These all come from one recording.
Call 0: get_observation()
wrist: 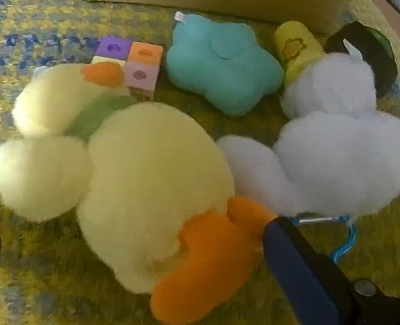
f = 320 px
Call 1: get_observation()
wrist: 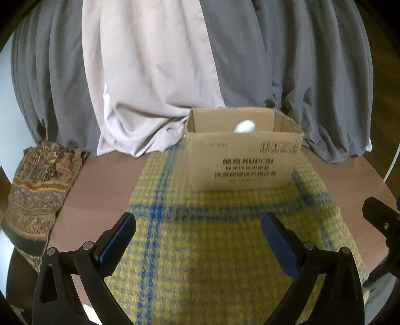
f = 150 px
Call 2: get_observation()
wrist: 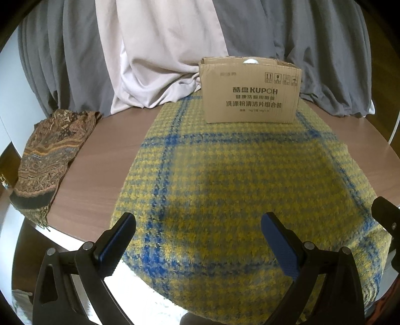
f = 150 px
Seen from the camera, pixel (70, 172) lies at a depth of 34.4 cm.
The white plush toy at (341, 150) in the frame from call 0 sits 14.8 cm from the camera.
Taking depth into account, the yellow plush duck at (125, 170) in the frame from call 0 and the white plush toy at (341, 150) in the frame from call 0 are 10.3 cm apart.
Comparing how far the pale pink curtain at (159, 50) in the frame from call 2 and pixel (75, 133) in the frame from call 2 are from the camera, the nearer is the pale pink curtain at (159, 50) in the frame from call 2.
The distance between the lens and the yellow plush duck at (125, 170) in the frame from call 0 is 10.3 cm.
